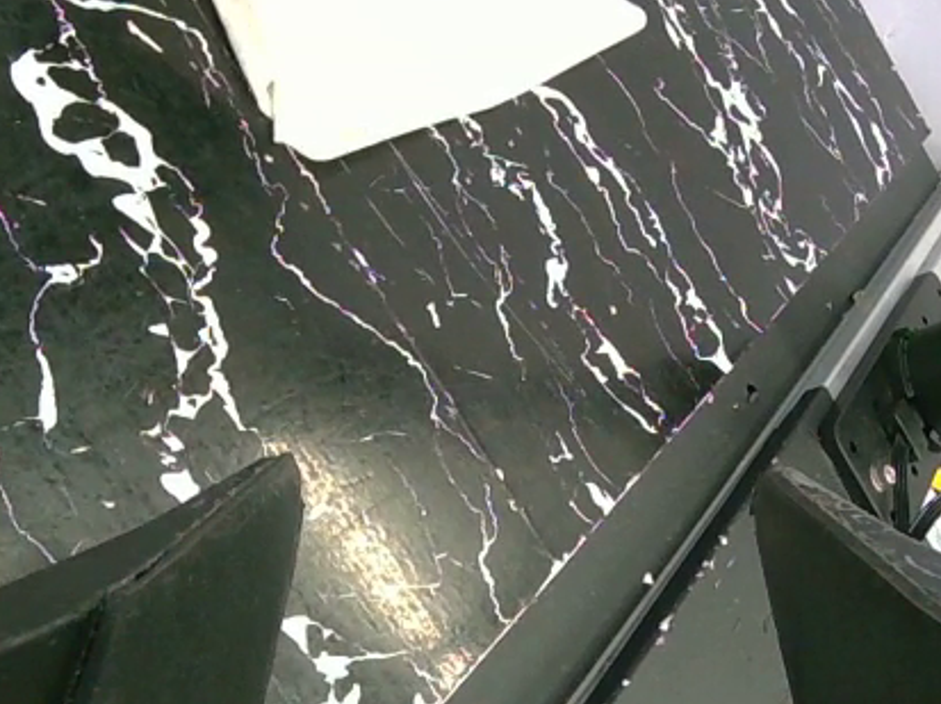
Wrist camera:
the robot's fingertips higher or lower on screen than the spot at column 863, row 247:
lower
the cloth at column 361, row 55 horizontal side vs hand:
left
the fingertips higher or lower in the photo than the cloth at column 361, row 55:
lower
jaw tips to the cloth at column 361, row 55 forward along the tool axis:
18.8 cm
